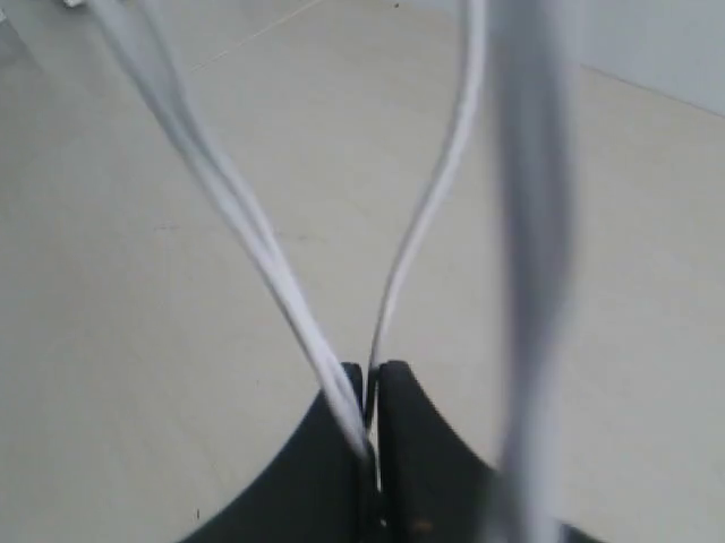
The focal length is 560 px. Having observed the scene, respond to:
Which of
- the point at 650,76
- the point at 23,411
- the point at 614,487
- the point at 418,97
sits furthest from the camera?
the point at 418,97

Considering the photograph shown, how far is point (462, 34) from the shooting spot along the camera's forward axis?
2.145ft

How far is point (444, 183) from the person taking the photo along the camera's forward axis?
0.494 m

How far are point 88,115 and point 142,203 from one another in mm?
228

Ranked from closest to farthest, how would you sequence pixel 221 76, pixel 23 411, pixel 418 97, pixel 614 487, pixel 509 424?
pixel 614 487 < pixel 509 424 < pixel 23 411 < pixel 418 97 < pixel 221 76

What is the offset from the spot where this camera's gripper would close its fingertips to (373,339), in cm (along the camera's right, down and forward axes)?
(0.8, 3.3, 29.0)

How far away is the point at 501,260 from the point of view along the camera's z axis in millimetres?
438

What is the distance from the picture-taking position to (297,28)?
0.767m

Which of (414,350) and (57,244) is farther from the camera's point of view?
(57,244)

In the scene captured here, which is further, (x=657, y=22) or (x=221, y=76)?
(x=221, y=76)

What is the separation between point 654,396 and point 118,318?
0.410m

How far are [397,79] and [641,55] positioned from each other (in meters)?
0.246

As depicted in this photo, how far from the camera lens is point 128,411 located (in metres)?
0.417

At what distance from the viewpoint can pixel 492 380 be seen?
0.373 meters

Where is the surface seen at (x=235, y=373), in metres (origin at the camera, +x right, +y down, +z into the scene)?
(-0.094, 0.093, 0.418)

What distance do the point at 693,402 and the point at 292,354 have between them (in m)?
0.264

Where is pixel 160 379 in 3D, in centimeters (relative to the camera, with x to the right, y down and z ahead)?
(-15.3, 9.9, 42.9)

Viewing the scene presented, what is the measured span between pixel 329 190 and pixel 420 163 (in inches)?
3.59

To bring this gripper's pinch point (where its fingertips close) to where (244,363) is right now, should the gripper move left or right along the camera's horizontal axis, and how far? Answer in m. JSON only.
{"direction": "left", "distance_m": 0.090}

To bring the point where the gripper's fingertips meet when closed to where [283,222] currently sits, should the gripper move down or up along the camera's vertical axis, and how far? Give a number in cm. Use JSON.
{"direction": "up", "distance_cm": 5.9}

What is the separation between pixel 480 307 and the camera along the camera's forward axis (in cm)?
41.2

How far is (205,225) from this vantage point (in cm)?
53.5

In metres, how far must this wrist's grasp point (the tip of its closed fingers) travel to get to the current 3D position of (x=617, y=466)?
0.266

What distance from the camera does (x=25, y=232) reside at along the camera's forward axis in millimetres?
588

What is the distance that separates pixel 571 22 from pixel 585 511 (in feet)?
1.441

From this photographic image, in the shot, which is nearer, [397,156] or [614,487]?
[614,487]

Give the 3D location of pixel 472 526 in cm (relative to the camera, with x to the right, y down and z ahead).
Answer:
(1.3, 3.2, 6.4)
